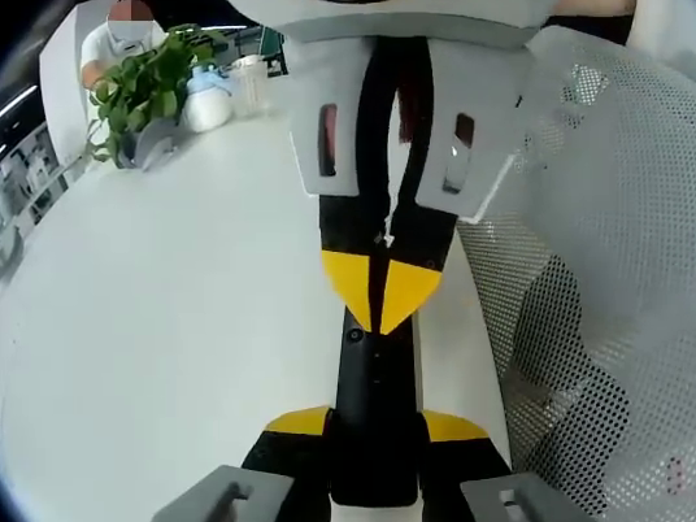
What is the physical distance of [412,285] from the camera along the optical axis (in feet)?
0.340

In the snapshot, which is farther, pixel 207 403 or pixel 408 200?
pixel 207 403

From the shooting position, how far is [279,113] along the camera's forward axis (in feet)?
1.729

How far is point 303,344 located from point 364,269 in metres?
0.073

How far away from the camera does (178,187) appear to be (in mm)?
321

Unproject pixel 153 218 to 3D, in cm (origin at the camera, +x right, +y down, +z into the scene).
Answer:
(-23.9, -5.3, 27.2)

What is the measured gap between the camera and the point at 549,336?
13.5 centimetres

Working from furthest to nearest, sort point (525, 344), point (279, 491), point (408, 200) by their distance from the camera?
point (525, 344) > point (408, 200) > point (279, 491)

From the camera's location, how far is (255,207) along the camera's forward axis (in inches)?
10.23

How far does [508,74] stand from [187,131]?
0.652 meters

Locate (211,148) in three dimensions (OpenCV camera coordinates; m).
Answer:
(-0.247, -0.199, 0.416)

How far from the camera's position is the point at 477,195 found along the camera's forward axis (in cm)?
8.2

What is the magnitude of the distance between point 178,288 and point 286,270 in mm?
94

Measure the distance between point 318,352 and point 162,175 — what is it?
0.415 metres

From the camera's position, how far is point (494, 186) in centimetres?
7.9

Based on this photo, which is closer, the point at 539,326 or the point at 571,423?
the point at 571,423

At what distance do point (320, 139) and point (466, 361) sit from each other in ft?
0.436

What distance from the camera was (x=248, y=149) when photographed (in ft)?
1.243

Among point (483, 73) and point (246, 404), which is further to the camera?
point (246, 404)

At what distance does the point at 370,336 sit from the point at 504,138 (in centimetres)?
10.8

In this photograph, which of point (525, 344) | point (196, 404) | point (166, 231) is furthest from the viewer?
point (166, 231)

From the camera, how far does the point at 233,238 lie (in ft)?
0.751

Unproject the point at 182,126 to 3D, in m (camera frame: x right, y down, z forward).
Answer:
(-0.377, -0.299, 0.477)
